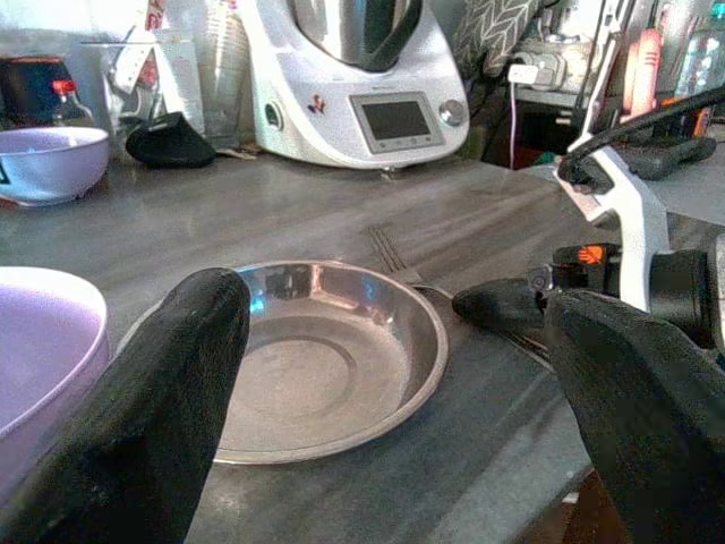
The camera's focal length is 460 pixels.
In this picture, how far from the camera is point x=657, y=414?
2.6 in
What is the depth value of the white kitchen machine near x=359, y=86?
23.5 in
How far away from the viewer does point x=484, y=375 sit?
9.9 in
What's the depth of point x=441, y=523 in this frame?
6.9 in
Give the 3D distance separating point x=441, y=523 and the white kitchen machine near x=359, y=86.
21.3 in
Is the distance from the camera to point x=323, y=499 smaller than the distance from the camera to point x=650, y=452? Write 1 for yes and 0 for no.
0
